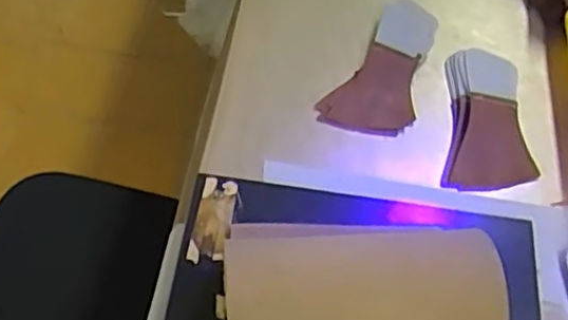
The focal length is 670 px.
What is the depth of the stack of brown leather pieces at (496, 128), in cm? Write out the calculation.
Endpoints: (485, 50), (485, 191)
Real size: about 14.3 cm
Size in the image = 191 - 50 = 141 px
Depth = focal length * real size / size in the image = 670 * 14.3 / 141 = 68.0 cm
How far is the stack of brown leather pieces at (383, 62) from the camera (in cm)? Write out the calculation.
Endpoints: (432, 14), (350, 131)
Real size: about 15.2 cm
Size in the image = sqrt((432 - 350)^2 + (131 - 14)^2) = 143 px
Depth = focal length * real size / size in the image = 670 * 15.2 / 143 = 71.2 cm
